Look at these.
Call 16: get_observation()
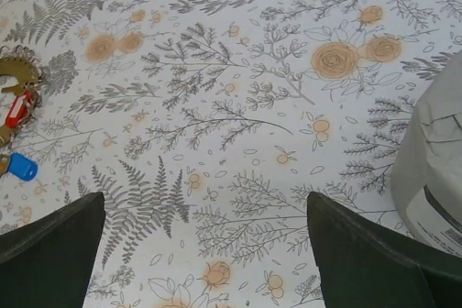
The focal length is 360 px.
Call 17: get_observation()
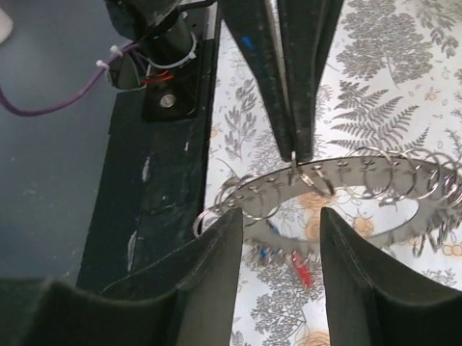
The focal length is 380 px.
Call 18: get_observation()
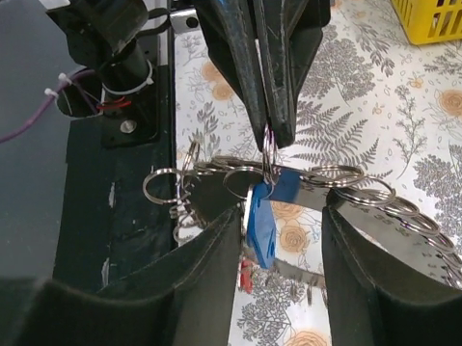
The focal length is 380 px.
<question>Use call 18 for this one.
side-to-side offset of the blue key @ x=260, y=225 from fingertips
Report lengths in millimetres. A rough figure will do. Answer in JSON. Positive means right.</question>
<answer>{"right_mm": -8}</answer>
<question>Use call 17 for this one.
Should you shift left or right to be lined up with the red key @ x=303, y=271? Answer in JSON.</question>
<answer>{"value": "right"}</answer>
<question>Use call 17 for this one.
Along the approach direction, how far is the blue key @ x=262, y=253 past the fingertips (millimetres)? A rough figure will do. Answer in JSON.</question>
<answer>{"value_mm": 81}</answer>
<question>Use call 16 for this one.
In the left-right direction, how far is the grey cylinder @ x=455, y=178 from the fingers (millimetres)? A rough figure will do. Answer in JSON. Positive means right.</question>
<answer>{"right_mm": 109}</answer>
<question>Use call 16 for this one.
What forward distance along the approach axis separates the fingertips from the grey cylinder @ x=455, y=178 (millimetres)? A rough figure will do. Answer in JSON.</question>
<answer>{"value_mm": 11}</answer>
